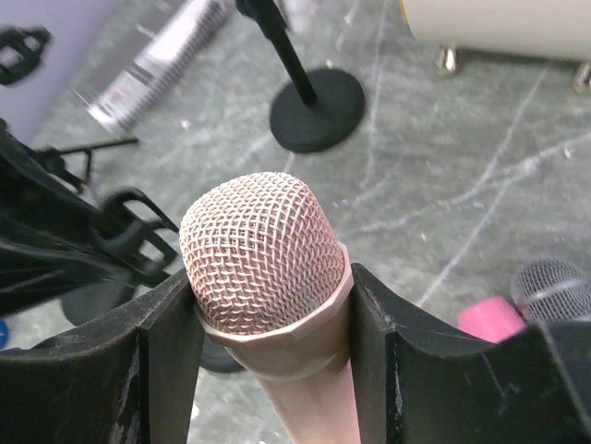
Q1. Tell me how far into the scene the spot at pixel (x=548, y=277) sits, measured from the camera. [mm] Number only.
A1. 265

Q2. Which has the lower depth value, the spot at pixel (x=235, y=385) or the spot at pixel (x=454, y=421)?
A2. spot at pixel (x=454, y=421)

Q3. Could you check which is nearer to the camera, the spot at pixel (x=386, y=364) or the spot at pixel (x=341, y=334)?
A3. spot at pixel (x=386, y=364)

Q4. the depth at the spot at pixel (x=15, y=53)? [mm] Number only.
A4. 430

